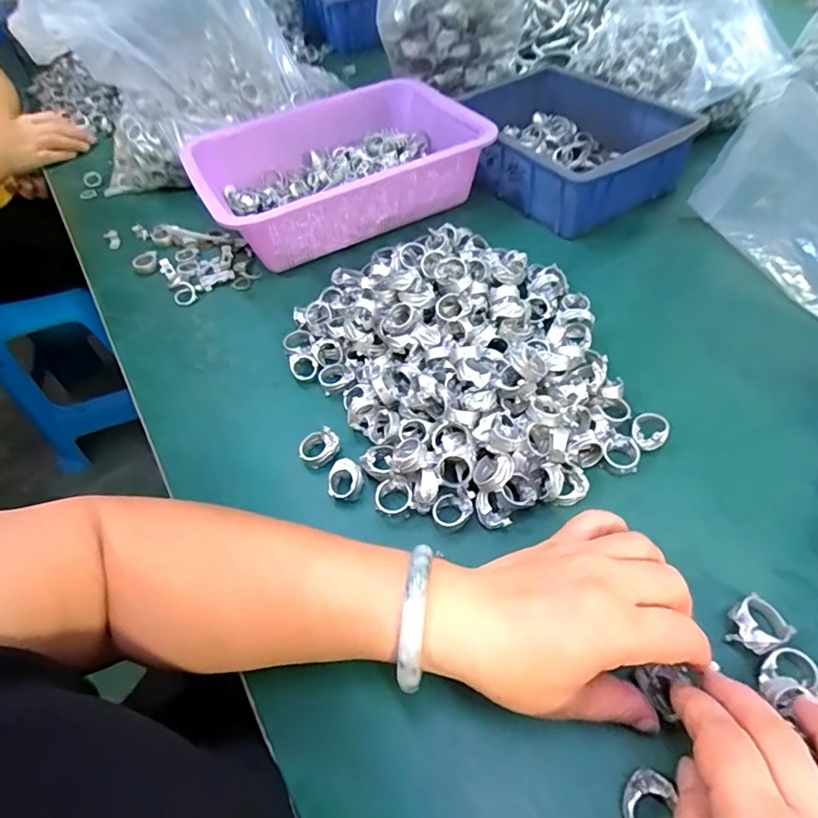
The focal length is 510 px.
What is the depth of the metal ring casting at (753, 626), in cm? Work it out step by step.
Edge pixels: (739, 601), (784, 646)
Real span ≈ 3.4 cm
Span in pixels = √((784 − 739)² + (646 − 601)²) = 64 px
Depth = focal length × real span ÷ span in pixels = 510 × 3.4 ÷ 64 = 27.1 cm
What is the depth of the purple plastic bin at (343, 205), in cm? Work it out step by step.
Edge pixels: (211, 217), (483, 115)
Real span ≈ 33.2 cm
Span in pixels = √((483 − 211)² + (217 − 115)²) = 290 px
Depth = focal length × real span ÷ span in pixels = 510 × 33.2 ÷ 290 = 58.4 cm
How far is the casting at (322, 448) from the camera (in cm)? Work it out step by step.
Edge pixels: (301, 460), (338, 437)
Real span ≈ 3.2 cm
Span in pixels = √((338 − 301)² + (460 − 437)²) = 44 px
Depth = focal length × real span ÷ span in pixels = 510 × 3.2 ÷ 44 = 37.1 cm
